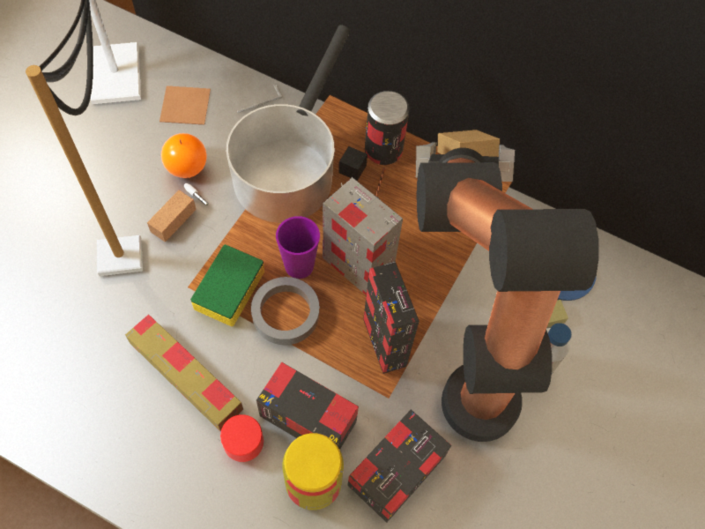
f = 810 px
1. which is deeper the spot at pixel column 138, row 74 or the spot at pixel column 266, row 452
spot at pixel column 138, row 74
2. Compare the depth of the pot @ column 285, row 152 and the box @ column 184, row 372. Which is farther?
pot
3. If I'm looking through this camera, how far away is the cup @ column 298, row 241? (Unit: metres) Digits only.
1.27
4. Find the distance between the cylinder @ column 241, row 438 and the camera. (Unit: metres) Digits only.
1.12
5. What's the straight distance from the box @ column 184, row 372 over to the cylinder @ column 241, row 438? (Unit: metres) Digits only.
0.13
